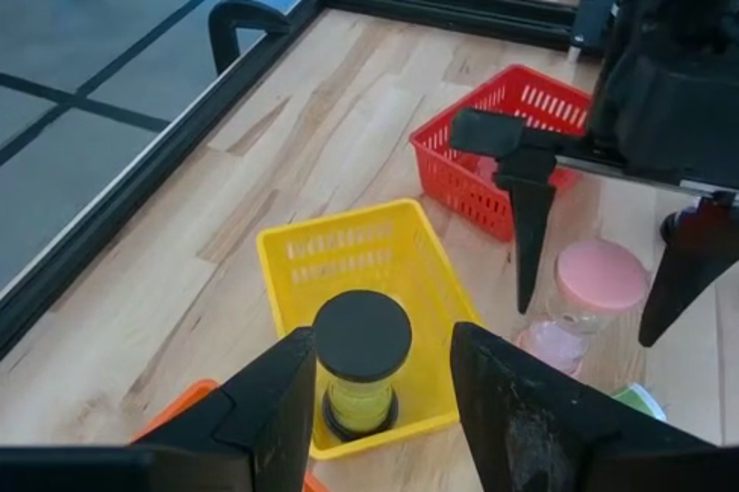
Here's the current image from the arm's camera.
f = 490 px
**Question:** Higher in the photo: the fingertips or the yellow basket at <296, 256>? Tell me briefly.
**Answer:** The yellow basket at <296, 256> is higher in the photo.

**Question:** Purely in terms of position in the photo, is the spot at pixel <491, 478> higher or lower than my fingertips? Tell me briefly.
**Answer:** The spot at pixel <491, 478> is lower in the photo.

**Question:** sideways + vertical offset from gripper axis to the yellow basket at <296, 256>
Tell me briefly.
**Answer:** Move 44 millimetres to the left and 57 millimetres down.

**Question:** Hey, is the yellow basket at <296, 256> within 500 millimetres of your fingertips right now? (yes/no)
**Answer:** Yes

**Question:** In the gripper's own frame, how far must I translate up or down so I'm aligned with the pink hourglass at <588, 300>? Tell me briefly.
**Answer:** Move the gripper 44 millimetres down.

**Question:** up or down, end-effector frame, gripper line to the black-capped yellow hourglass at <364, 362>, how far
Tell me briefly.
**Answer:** 60 millimetres down in the tool frame.

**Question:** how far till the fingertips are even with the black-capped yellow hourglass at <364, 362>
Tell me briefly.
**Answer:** 93 millimetres.

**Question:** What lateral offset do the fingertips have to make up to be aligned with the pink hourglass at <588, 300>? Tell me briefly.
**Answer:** It comes to 110 millimetres to the right.

